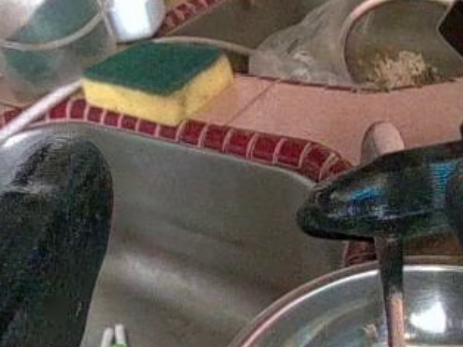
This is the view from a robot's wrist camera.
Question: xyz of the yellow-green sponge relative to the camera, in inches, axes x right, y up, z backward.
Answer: (-2.2, 1.2, -16.3)

